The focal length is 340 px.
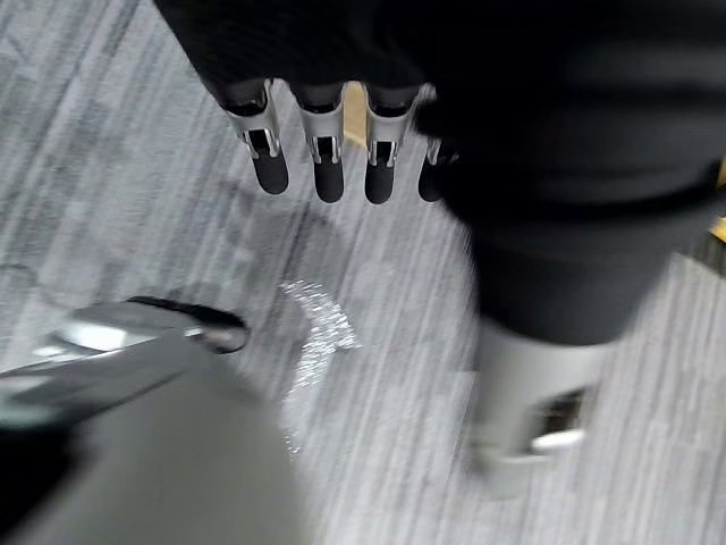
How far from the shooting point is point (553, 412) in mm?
179

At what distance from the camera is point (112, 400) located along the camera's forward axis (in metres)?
0.166

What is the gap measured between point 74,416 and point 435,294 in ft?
1.939

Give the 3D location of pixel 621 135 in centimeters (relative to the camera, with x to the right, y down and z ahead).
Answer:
(6.2, -3.7, 8.6)

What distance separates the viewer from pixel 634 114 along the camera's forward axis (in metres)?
0.082

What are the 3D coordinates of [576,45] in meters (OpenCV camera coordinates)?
(0.045, -0.052, 0.075)

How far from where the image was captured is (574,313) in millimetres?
135

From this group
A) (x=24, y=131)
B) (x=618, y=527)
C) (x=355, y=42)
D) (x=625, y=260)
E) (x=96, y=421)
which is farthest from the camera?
(x=618, y=527)

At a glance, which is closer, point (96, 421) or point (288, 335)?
point (96, 421)

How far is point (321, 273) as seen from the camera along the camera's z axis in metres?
0.628

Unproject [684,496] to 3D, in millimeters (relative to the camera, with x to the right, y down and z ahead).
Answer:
(790, 543, 858)

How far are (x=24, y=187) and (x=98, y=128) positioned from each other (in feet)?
0.453

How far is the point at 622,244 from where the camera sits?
0.360 ft

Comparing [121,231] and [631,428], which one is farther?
[631,428]

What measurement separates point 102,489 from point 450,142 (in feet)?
0.609

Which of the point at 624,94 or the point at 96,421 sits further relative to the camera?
the point at 96,421

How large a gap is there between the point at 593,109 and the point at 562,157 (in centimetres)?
1.4

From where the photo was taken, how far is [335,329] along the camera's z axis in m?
0.632

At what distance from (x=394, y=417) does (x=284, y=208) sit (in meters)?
0.437

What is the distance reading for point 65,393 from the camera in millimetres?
158

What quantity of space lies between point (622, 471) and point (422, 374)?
21.80 inches

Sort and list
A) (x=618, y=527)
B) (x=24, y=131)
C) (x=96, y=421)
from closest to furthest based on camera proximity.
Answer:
(x=96, y=421) → (x=24, y=131) → (x=618, y=527)

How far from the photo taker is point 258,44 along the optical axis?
68mm
